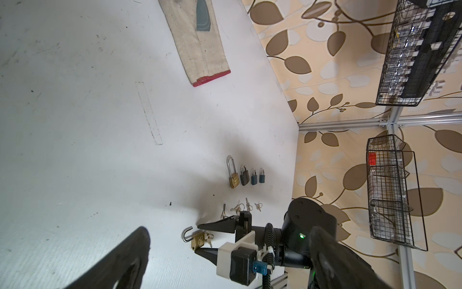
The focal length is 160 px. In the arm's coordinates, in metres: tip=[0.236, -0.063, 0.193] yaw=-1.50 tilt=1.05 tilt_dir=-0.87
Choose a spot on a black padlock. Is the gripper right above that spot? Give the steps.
Black padlock: pixel (254, 174)
Where the gripper would land: (107, 195)
Offset right in the picture ≈ 0.375 m
Offset up in the picture ≈ -0.008 m, after correcting for the viewing angle (in raw pixels, the point is above the landing spot)
Picture right, in the arm's axes = (cos(yaw), sin(yaw)) = (cos(-1.50), sin(-1.50)) = (0.071, -0.997)
Picture up, in the arm's axes = (-sin(yaw), cos(yaw)) = (0.997, 0.071)
Move = offset right × picture right + offset up × picture up = 0.375 × (0.071, -0.997) + (-0.008) × (0.997, 0.071) = (0.019, -0.374) m
New position = tip + move = (0.236, -0.063) + (0.019, -0.374) = (0.255, -0.437) m
Distance to move = √(0.019² + (-0.374)²) = 0.374 m
Lined up (within 0.02 m)? 0.374 ≥ 0.02, so no
